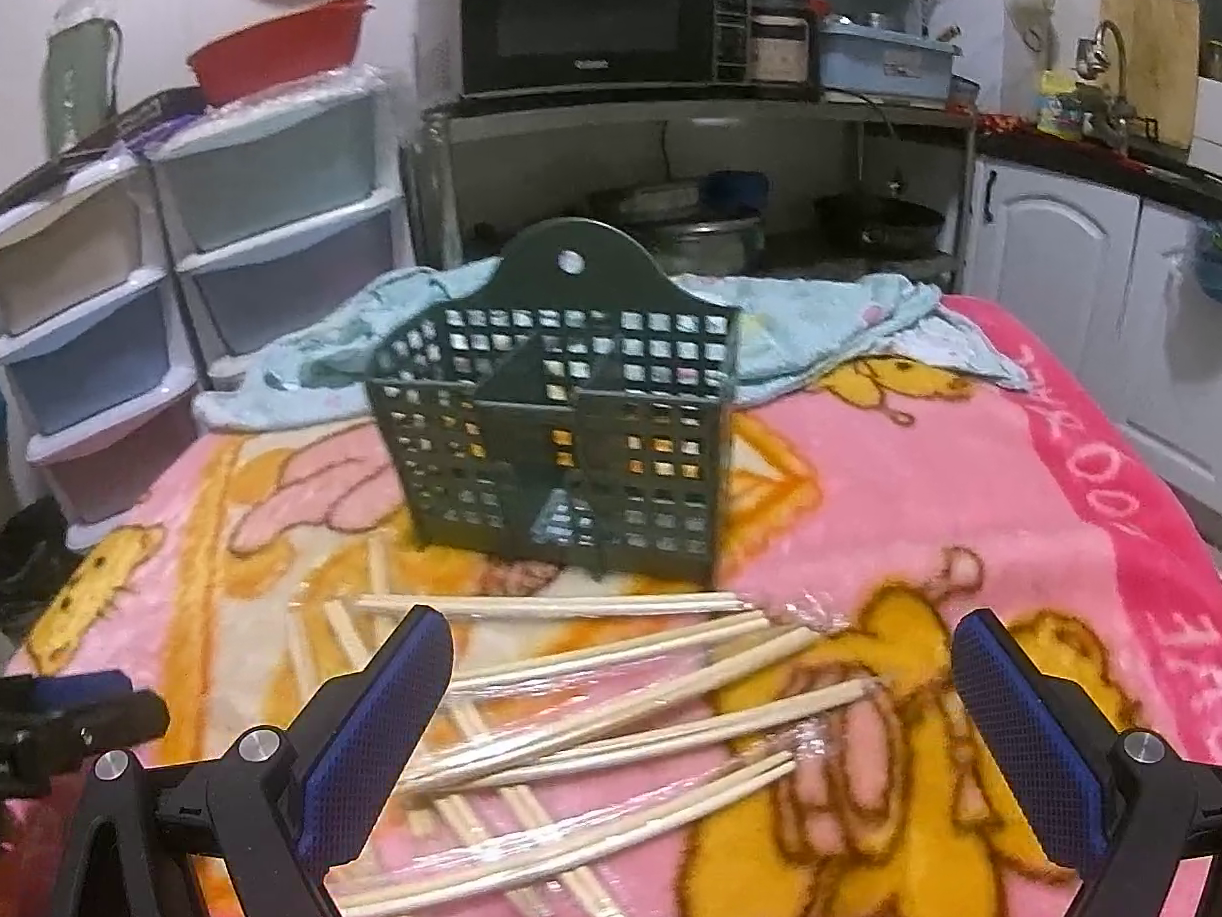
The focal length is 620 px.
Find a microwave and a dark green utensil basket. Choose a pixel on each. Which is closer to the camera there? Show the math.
Microwave: pixel (544, 7), depth ≈ 65.1 cm
Dark green utensil basket: pixel (588, 396), depth ≈ 25.0 cm
Depths: 25.0 < 65.1
Closer: dark green utensil basket
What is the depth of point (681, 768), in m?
0.216
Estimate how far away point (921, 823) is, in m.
0.189
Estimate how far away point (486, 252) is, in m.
1.010
